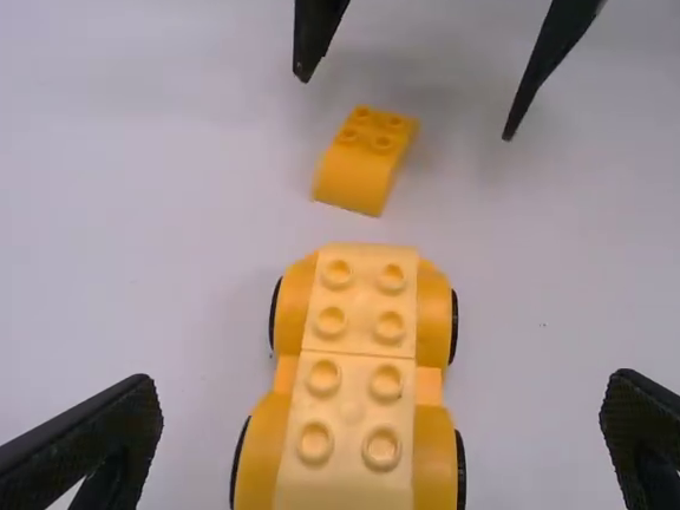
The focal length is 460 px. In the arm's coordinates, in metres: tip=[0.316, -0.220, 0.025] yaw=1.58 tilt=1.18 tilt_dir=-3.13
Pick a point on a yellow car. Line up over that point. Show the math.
Yellow car: pixel (357, 351)
Spot straight below the gripper: (384, 435)
Gap right in the picture ≈ -0.007 m
Gap up in the picture ≈ 0.022 m
Picture right, in the arm's axes = (cos(yaw), sin(yaw)) = (cos(1.58), sin(1.58)) = (-0.009, 1.000)
Picture up, in the arm's axes = (-sin(yaw), cos(yaw)) = (-1.000, -0.009)
Move = gap right × picture right + gap up × picture up = -0.007 × (-0.009, 1.000) + 0.022 × (-1.000, -0.009) = (-0.022, -0.007) m
Goal = tip + move = (0.316, -0.220) + (-0.022, -0.007) = (0.294, -0.227) m
Length of the move = √((-0.022)² + (-0.007)²) = 0.023 m
Lined up before moving (within 0.02 m)? 0.023 ≥ 0.02, so no
